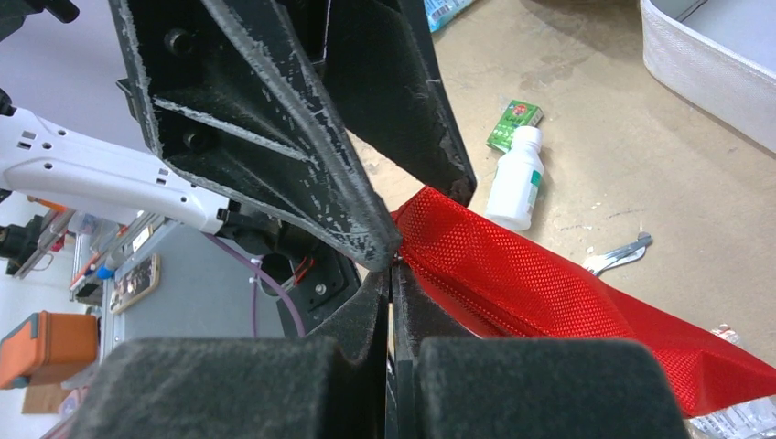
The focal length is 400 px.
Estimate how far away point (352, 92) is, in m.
0.150
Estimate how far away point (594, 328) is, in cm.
12.6
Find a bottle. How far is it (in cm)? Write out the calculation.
Location: (521, 168)
Opposite edges: (496, 172), (539, 183)
Size in pixels = √((539 - 496)² + (183 - 172)²) = 44 px
True size ≈ 4.2 cm
Distance = focal length × true size / size in pixels = 400 × 4.2 / 44 = 38.2 cm
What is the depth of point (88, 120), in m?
0.607
